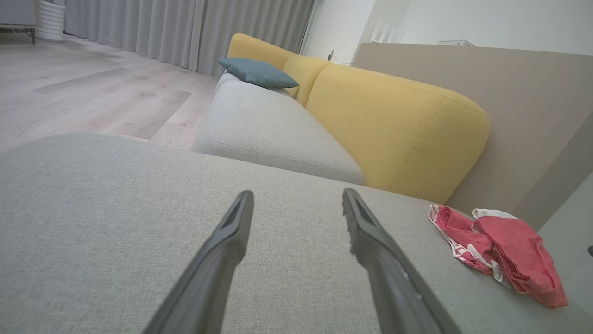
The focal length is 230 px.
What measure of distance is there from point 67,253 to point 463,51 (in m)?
1.31

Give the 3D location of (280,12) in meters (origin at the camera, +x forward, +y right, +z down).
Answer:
(3.212, -0.219, -2.367)

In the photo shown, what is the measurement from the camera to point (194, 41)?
311.8cm

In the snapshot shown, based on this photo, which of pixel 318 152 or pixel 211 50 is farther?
pixel 211 50

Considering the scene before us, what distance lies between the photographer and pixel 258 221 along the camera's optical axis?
1.006ft

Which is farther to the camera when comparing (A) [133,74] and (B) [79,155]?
(A) [133,74]

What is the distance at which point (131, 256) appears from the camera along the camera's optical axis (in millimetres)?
211

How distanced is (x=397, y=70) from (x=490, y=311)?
1.32 meters

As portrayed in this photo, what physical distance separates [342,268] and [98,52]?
3.48m

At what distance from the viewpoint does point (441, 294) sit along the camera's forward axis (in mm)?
302

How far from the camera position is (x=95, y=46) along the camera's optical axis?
2645 mm

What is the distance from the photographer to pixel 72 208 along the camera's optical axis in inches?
9.23

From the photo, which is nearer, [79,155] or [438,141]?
[79,155]

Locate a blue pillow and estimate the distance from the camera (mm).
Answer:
(257, 73), 1620 mm

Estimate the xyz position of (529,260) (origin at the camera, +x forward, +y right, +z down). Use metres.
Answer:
(0.376, 0.410, 0.146)

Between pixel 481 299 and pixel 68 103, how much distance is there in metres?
1.87

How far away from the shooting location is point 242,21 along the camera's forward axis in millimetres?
3161

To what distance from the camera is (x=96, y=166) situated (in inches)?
12.07
